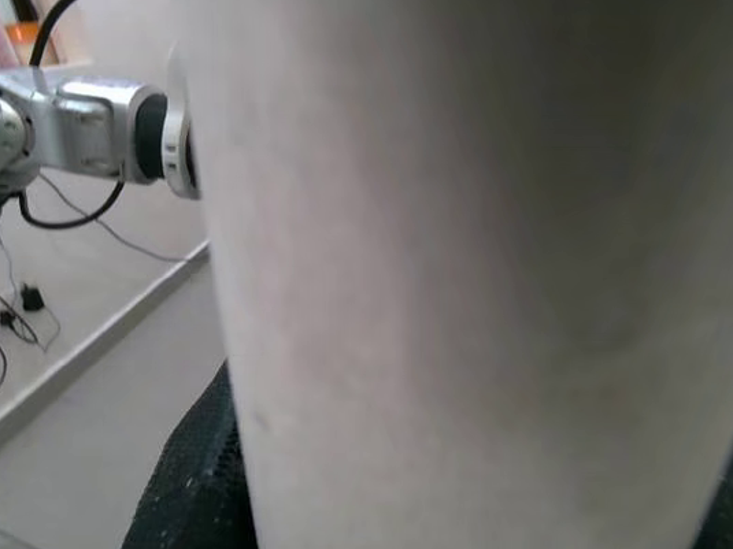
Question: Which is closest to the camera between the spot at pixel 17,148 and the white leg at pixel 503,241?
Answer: the white leg at pixel 503,241

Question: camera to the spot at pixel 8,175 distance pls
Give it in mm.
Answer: 330 mm

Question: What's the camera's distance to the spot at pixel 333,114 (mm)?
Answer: 48 mm

